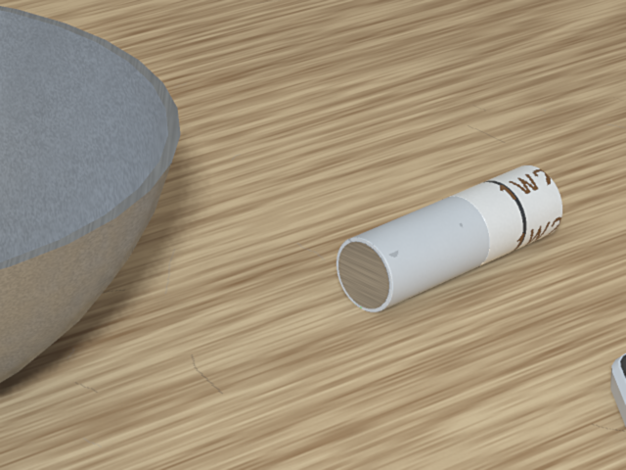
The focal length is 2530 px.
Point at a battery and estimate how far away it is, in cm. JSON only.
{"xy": [448, 238], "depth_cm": 68.1}
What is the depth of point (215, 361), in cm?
65.1
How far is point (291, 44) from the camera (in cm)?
85.0
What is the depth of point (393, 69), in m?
0.832
